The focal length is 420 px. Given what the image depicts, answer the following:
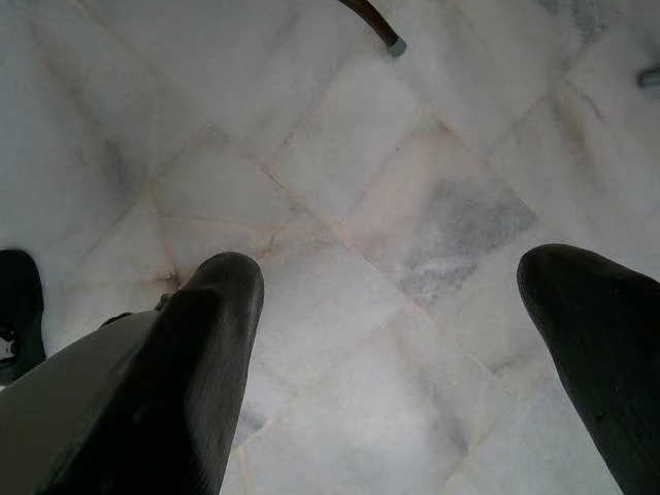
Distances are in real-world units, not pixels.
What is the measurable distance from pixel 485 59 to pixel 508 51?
0.043 m

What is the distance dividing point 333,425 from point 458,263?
320 millimetres

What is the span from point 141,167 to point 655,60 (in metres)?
0.844

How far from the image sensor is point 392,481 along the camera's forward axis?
0.652 metres

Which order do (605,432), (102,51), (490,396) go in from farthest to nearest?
1. (490,396)
2. (102,51)
3. (605,432)

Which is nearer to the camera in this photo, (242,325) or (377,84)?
(242,325)

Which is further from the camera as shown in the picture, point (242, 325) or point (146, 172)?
point (146, 172)

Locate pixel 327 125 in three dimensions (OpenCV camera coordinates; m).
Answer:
(-0.003, -0.174, 0.628)

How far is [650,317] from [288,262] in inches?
22.81

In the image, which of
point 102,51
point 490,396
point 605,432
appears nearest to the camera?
point 605,432

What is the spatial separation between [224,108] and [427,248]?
1.223 ft

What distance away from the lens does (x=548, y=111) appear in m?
0.673

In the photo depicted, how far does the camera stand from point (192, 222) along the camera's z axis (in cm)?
61.2

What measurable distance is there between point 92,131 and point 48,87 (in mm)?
80

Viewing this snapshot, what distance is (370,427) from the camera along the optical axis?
2.123 ft

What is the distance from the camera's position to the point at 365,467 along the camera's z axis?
647mm

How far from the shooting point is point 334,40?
620 mm

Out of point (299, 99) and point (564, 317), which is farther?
point (299, 99)

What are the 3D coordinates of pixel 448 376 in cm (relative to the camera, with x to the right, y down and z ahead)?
(18.9, 21.7, 65.9)

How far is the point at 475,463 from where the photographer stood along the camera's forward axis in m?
0.666

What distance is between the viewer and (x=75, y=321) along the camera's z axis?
23.55 inches

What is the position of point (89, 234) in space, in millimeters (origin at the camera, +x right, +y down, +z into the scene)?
(-346, -8, 594)

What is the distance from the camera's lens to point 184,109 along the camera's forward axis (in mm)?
600
